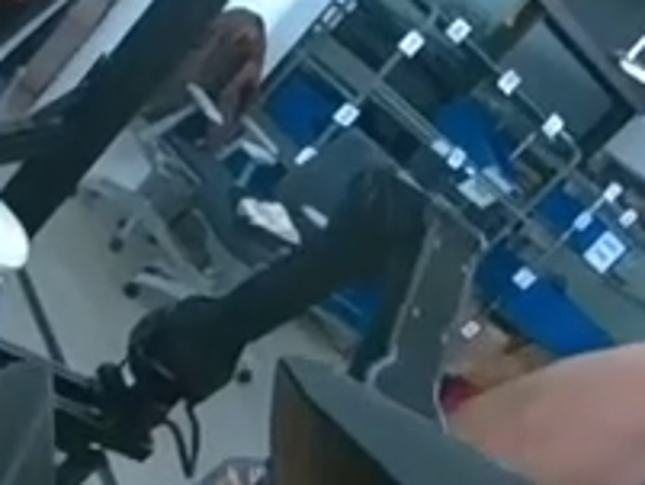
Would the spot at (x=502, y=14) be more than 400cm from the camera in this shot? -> yes
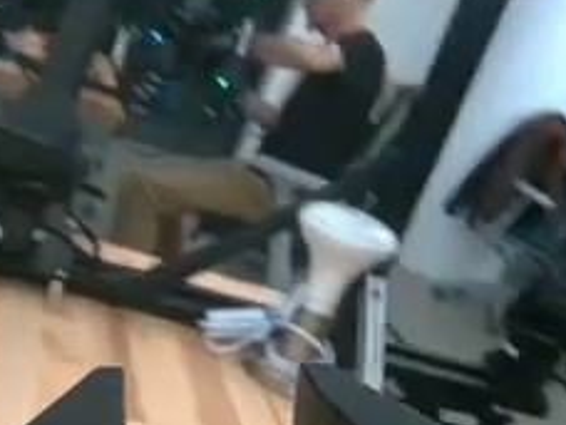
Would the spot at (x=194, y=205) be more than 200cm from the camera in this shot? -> yes
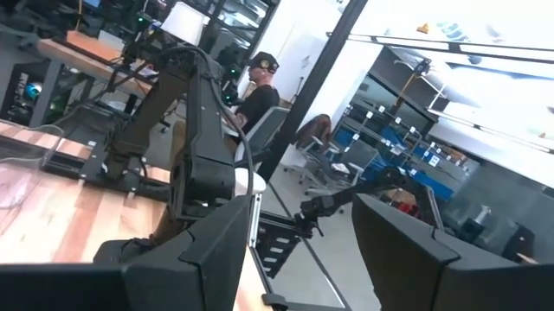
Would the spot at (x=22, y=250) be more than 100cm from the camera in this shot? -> no
